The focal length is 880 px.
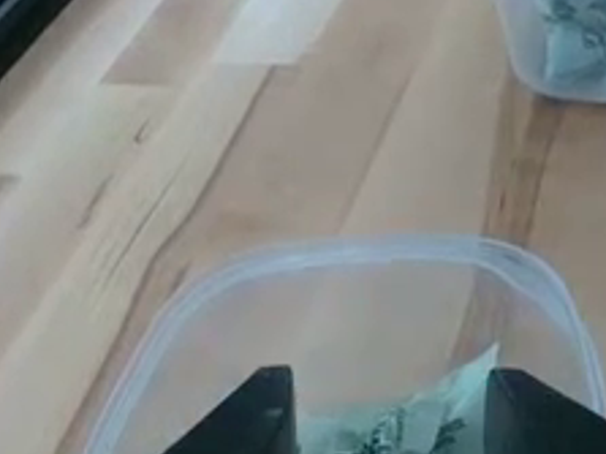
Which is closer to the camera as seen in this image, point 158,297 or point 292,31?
point 158,297

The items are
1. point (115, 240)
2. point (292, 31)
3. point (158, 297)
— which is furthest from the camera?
point (292, 31)

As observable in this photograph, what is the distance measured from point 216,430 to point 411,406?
0.344 feet

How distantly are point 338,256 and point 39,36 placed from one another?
211 mm

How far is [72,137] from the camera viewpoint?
13.16 inches

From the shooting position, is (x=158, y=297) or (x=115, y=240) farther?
(x=115, y=240)

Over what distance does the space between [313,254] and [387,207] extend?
0.087 feet

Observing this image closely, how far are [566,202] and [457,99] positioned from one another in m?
0.061

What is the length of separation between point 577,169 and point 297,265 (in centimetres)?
8.6

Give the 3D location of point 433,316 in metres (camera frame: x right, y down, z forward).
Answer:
(0.034, 0.024, 0.231)

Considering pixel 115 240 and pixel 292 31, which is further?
pixel 292 31

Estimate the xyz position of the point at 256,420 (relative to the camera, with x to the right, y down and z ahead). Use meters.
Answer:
(-0.005, 0.020, 0.089)

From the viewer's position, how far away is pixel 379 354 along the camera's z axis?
0.227 metres

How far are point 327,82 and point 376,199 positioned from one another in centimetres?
6.6

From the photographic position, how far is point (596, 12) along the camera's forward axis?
0.814 feet

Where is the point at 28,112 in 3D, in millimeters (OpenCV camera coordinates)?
(-109, -45, 354)

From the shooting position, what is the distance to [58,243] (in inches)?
11.51

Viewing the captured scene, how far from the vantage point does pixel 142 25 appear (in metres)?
0.378

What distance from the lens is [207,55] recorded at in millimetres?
350

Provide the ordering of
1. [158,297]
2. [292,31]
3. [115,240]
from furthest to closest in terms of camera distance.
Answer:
[292,31] → [115,240] → [158,297]

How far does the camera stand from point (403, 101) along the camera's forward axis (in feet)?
0.976

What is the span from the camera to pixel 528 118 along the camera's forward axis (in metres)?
0.275

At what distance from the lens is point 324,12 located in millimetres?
351
